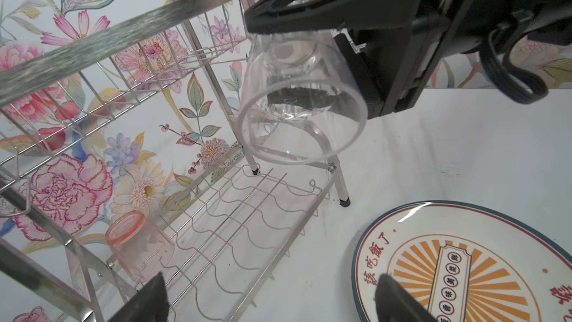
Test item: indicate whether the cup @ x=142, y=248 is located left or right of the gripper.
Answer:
Left
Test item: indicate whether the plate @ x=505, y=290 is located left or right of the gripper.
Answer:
Right
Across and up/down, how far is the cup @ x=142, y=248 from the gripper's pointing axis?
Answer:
Left by 0.184 meters, down by 0.186 meters
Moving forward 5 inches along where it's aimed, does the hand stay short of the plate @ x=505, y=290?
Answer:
No
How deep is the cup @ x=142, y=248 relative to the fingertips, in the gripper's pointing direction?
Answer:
Approximately 0.196 meters
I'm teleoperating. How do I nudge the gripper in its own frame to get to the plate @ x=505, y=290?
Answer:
Right by 0.233 meters, down by 0.133 meters, forward by 0.092 meters
